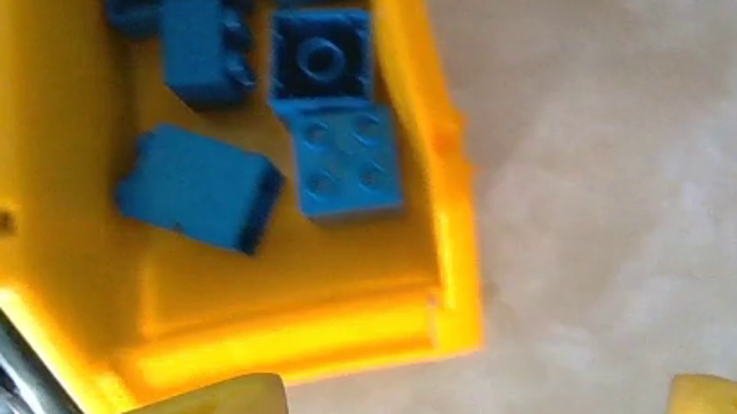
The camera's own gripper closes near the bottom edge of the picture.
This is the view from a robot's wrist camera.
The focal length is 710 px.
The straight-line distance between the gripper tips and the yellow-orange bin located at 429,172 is 105mm.
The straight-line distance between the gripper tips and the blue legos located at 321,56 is 162mm.
